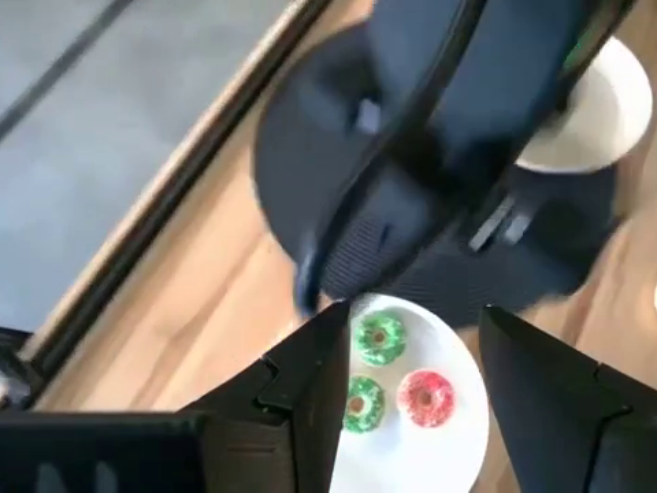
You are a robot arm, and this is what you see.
left/right + up/down from the gripper's centerline to the small green donut seen at (363, 415)
(Unit: m) Roughly is fine. Digits only. Count right and up as positive.
=> (-0.03, -0.20)
Give the two-axis move, ignoring depth, that centers the gripper on the black frame rail. (Unit: m) Roughly is fine. Digits only. Positive means right and up.
=> (-0.32, -0.18)
how much to nudge the hand left or right for the pink donut seen at (424, 396)
(Unit: m) Roughly is fine. Digits only. Count right as positive.
=> +0.02
